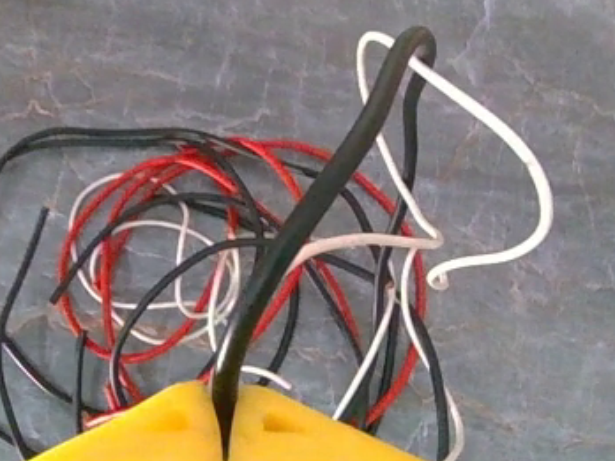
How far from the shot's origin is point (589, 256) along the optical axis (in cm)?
26.3

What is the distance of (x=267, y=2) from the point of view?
0.300m

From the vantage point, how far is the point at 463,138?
0.277 metres

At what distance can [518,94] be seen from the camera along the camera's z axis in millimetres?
279

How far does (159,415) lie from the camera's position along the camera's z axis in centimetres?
8.2

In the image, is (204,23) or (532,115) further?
(204,23)

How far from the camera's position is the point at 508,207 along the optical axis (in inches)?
10.61

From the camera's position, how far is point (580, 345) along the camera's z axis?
25.6cm

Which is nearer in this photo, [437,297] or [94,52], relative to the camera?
[437,297]

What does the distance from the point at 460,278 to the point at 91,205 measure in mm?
148

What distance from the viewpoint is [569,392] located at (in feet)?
0.831

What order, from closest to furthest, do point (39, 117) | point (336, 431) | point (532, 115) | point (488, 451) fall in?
1. point (336, 431)
2. point (488, 451)
3. point (532, 115)
4. point (39, 117)

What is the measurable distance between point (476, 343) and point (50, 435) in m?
0.163

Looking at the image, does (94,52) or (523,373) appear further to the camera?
(94,52)

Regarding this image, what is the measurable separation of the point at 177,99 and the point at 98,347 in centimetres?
10.9

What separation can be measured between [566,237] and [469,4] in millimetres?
104

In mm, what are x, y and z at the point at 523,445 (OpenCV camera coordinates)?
(73, 72, 251)

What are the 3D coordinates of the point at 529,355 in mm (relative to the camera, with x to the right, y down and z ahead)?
(77, 43, 257)

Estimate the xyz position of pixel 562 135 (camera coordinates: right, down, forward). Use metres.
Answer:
(0.097, -0.037, 0.274)

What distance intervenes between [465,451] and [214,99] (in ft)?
0.544

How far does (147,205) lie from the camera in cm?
27.2

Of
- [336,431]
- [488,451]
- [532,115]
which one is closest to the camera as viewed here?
[336,431]
